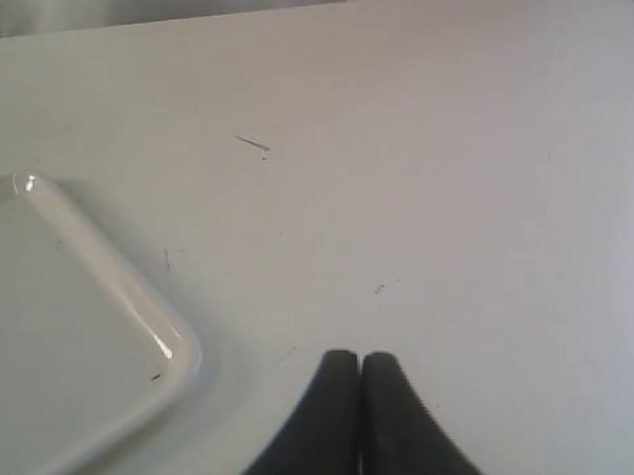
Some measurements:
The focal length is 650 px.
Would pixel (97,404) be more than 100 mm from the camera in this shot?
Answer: Yep.
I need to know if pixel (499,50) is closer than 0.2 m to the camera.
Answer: Nope.
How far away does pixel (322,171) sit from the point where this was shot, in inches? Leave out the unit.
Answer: 16
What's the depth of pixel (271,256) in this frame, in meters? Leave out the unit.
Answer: 0.36
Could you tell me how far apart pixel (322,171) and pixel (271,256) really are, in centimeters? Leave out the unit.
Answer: 8
